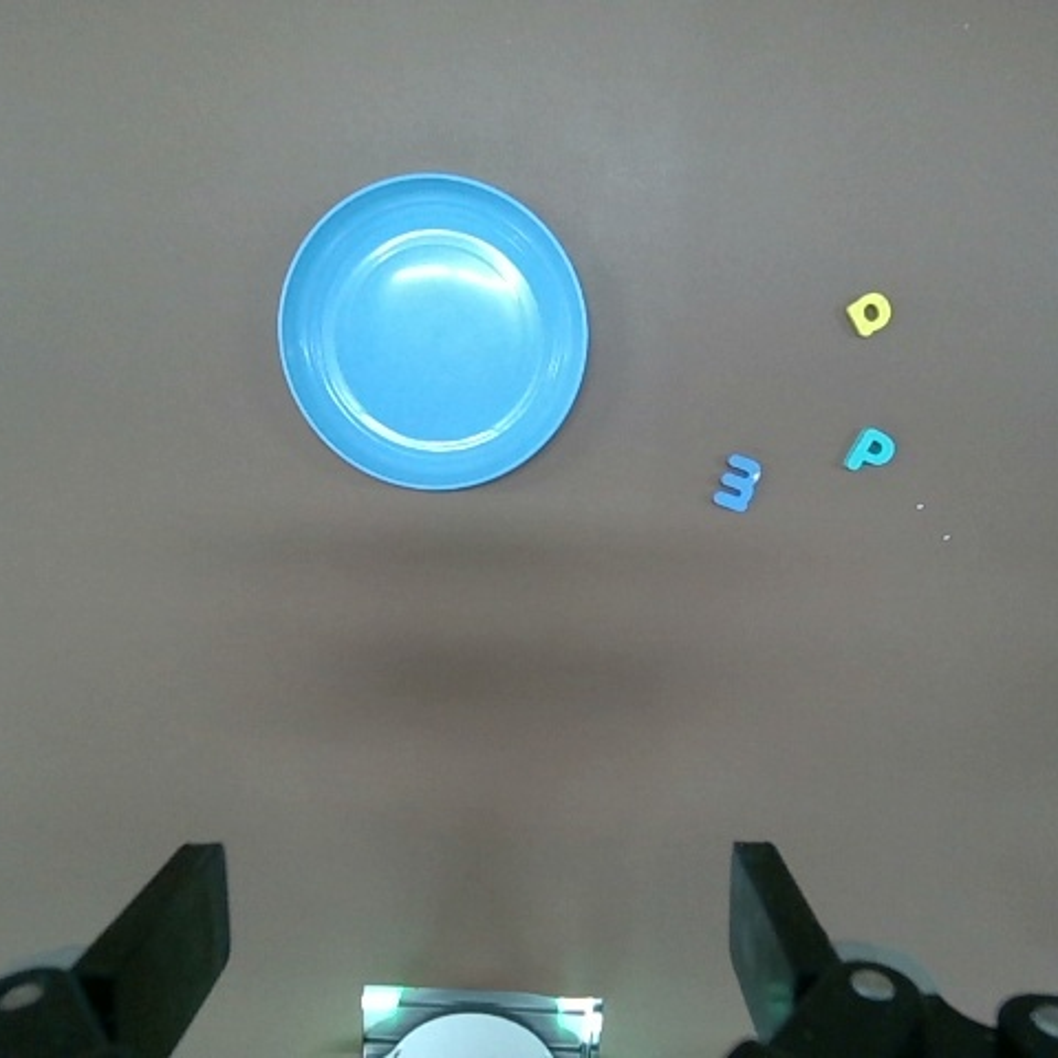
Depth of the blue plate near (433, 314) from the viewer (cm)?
About 56.2 cm.
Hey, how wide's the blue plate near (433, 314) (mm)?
Looks like 197 mm.
